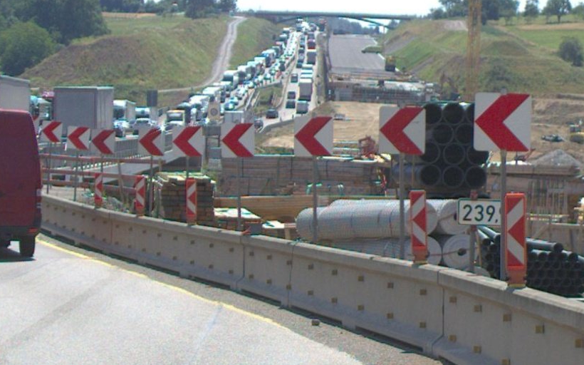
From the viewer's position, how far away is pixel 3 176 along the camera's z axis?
140 feet

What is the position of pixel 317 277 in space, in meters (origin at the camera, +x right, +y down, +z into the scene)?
(0.32, 1.14, 29.60)

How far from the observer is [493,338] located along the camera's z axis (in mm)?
20147

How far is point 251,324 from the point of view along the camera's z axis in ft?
88.5

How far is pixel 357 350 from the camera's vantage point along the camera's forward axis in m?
22.9

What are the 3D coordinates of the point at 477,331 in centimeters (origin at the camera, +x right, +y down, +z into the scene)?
(159, 127, 2091)

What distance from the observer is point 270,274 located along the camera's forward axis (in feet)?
108

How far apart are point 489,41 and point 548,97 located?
70 cm

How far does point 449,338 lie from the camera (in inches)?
876

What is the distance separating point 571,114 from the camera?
21.4m

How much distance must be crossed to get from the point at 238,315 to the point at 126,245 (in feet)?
57.5

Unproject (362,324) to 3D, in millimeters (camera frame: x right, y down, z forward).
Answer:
(758, 1534, 26455)

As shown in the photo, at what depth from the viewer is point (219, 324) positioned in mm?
26986

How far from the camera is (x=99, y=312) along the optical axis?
28.2 m
